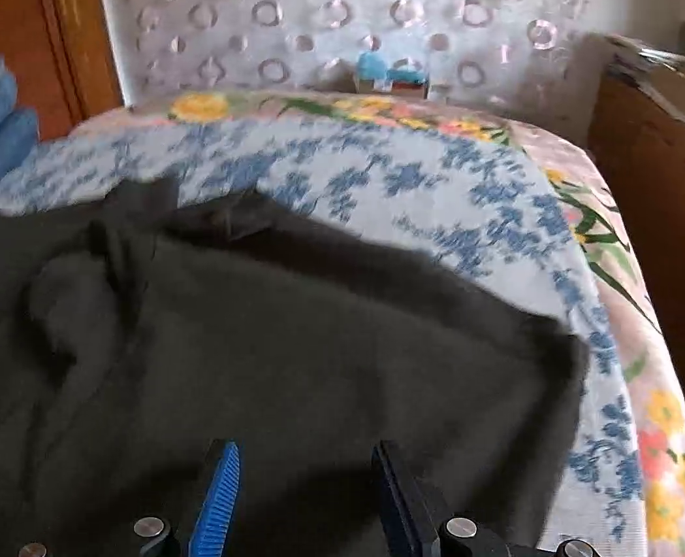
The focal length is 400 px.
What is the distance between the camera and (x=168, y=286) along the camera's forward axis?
0.608 feet

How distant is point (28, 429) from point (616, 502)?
0.839ft

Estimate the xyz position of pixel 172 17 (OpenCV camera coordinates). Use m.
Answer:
(-0.781, -1.369, 1.645)

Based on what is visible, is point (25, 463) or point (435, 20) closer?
point (25, 463)

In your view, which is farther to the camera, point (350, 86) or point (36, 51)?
point (350, 86)

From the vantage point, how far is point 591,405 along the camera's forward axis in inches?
6.39

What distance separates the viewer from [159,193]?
260mm

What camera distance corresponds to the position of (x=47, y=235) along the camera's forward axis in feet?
0.78

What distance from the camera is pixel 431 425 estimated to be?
14.7 centimetres

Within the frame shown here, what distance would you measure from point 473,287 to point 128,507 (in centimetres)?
18.5

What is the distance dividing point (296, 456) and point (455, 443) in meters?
0.06

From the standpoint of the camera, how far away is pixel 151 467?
0.12 m

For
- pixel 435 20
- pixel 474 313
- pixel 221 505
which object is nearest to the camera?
pixel 221 505

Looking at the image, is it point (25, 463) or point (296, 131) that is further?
point (296, 131)

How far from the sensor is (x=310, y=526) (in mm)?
114

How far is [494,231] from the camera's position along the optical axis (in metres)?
0.26

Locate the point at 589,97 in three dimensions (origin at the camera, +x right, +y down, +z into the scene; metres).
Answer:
(1.183, -0.922, 1.580)

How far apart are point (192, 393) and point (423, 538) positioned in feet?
0.36

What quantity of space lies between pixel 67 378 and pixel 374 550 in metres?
0.14

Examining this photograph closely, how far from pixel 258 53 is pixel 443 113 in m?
1.06

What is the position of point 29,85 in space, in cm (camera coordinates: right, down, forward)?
(-83.8, -60.6, 82.0)

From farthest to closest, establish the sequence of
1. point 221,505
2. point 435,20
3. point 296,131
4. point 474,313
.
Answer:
point 435,20
point 296,131
point 474,313
point 221,505

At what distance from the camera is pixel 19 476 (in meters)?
0.12
